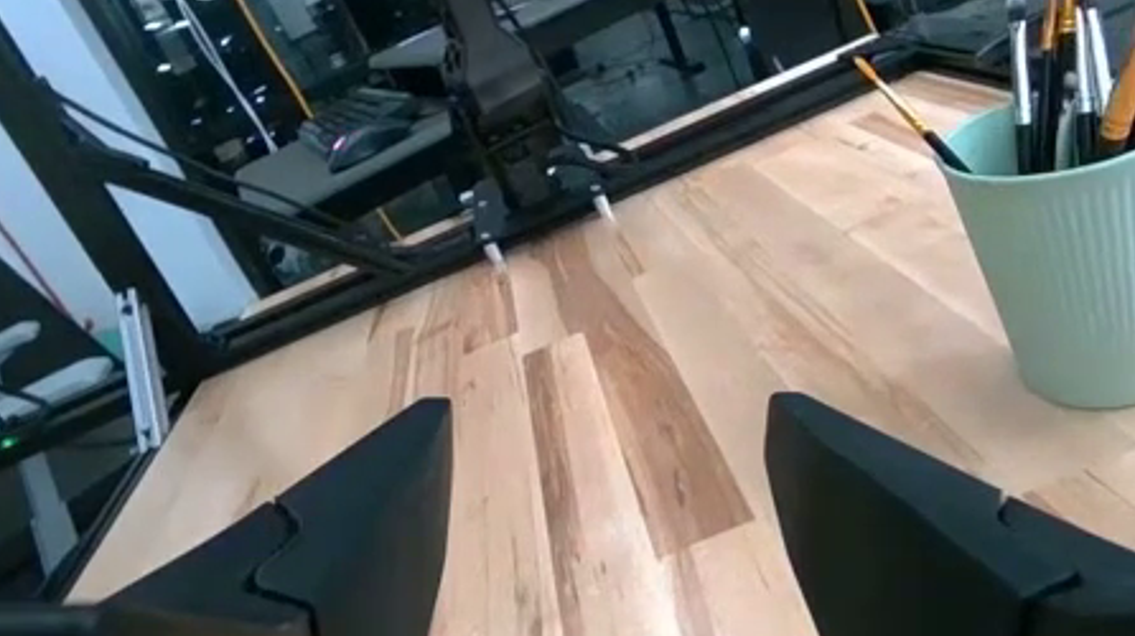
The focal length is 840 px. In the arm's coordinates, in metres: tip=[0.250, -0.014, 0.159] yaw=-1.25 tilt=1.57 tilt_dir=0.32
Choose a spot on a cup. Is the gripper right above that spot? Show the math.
Cup: at (1103, 245)
Where the gripper would land: below the picture
Offset right in the picture ≈ 0.148 m
Offset up in the picture ≈ 0.168 m
Picture right, in the arm's axes = (cos(yaw), sin(yaw)) = (cos(-1.25), sin(-1.25)) = (0.315, -0.949)
Picture up, in the arm's axes = (-sin(yaw), cos(yaw)) = (0.949, 0.315)
Move = offset right × picture right + offset up × picture up = 0.148 × (0.315, -0.949) + 0.168 × (0.949, 0.315) = (0.206, -0.088) m
Target = tip + move = (0.250, -0.014) + (0.206, -0.088) = (0.456, -0.102) m
Length of the move = √(0.206² + (-0.088)²) = 0.224 m
Lined up (within 0.02 m)? 0.224 ≥ 0.02, so no
